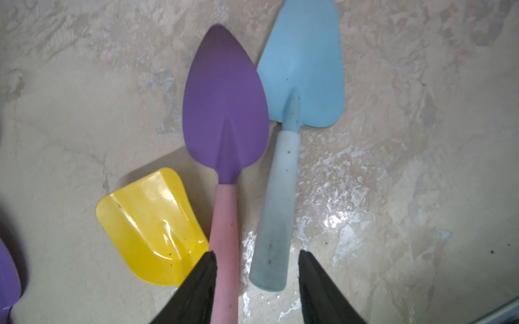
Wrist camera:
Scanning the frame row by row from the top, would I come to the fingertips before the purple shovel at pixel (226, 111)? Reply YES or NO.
NO

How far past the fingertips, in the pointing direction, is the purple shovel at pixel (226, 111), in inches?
~3.5 inches

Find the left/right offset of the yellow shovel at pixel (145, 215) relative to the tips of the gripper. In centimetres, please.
9.3 centimetres to the left

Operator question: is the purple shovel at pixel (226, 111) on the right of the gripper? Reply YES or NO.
NO

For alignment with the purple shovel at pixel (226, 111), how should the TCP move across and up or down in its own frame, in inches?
1.0 inches to the left, 2.1 inches up

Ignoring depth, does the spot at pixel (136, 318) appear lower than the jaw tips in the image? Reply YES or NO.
YES

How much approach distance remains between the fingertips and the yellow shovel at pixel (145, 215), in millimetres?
~52 millimetres

